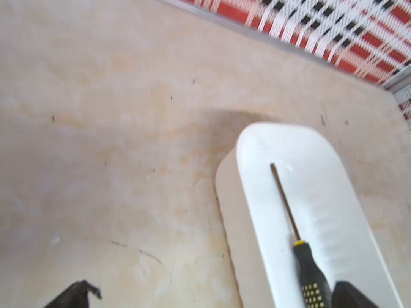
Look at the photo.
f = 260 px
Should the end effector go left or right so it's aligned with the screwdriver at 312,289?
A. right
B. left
A.
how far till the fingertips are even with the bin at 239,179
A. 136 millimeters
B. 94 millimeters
A.
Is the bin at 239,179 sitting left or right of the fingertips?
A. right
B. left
A.
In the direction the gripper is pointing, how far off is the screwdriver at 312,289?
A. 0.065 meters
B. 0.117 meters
B.
